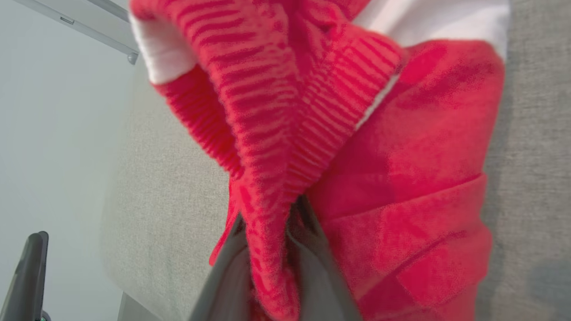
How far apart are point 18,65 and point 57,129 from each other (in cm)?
18.4

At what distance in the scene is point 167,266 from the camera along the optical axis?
27.0 cm

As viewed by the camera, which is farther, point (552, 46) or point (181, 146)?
point (181, 146)

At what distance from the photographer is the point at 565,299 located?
0.106 m

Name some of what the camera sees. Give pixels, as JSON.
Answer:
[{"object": "garment", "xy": [385, 181]}]

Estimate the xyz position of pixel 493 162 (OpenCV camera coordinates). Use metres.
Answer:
(0.095, 0.001, 0.135)

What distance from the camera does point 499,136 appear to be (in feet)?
0.444

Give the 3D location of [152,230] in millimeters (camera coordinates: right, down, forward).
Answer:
(-150, 80, 304)

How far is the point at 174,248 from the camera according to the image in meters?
0.269

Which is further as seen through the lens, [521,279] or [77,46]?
[77,46]

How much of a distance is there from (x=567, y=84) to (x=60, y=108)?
97.0 cm

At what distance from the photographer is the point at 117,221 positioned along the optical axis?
37.5 centimetres

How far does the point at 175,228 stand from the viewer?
0.893 feet

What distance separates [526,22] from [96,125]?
94.4 cm

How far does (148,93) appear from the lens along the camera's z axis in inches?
15.13

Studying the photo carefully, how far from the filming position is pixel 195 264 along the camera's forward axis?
0.796 ft

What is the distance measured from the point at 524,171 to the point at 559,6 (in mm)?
74

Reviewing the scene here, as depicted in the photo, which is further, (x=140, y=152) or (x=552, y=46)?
(x=140, y=152)
